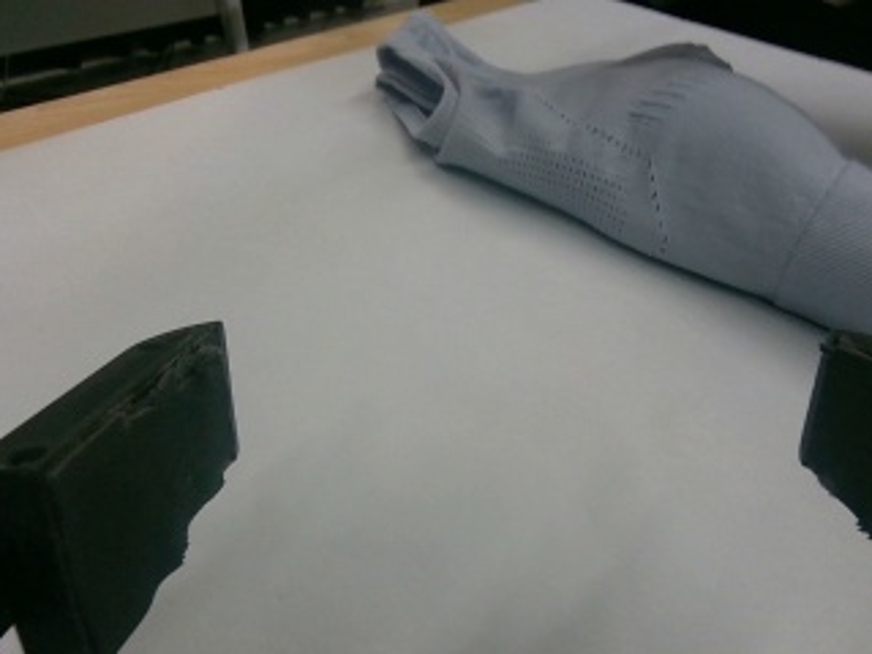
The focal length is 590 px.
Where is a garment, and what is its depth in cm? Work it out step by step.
Location: (677, 175)
Opposite edges: (643, 251), (726, 64)
Size in the image = √((726 − 643)² + (251 − 64)²) = 205 px
True size ≈ 9.0 cm
Depth = focal length × true size / size in the image = 590 × 9.0 / 205 = 25.9 cm
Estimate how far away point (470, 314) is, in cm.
23.9
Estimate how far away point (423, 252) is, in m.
0.267
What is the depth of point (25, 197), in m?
0.281
